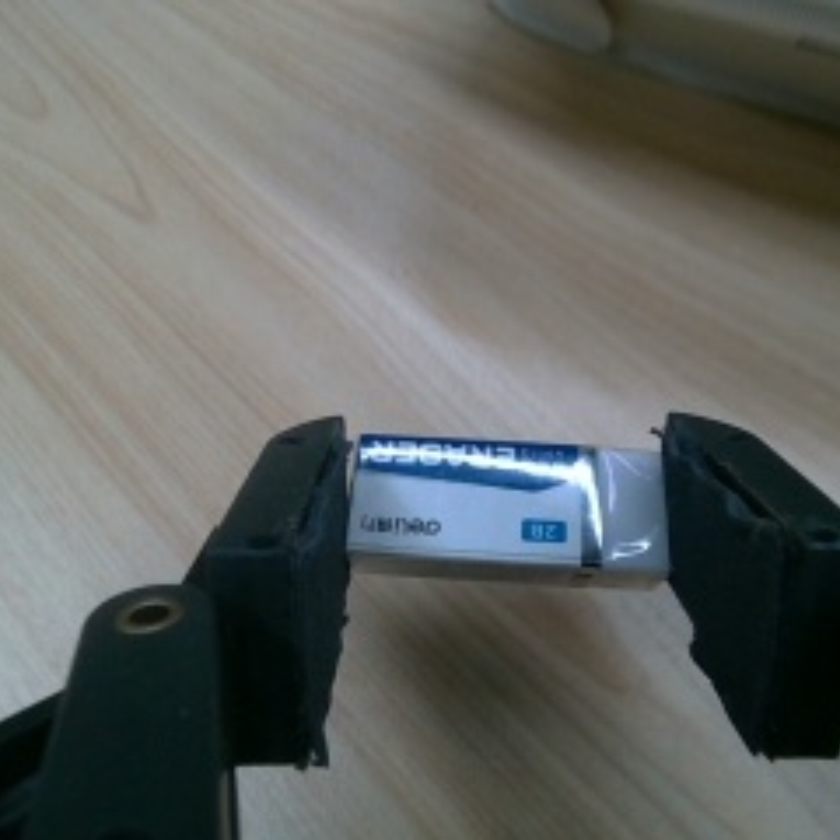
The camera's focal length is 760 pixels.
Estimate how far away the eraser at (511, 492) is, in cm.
9.5
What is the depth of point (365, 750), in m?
0.116
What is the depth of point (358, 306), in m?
0.157
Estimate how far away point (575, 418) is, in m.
0.143
